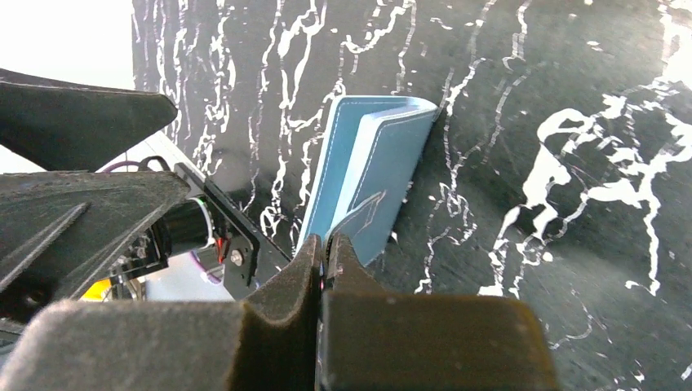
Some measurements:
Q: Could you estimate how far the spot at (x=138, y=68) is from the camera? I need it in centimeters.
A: 51.9 centimeters
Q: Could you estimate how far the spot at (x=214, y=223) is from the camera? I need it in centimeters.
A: 42.4 centimeters
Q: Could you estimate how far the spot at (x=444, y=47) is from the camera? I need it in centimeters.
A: 19.8 centimeters
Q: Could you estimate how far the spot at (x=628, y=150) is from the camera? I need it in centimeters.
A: 15.2 centimeters
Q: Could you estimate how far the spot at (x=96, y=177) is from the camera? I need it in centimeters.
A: 12.9 centimeters
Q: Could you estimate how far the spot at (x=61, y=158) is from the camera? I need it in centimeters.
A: 18.5 centimeters
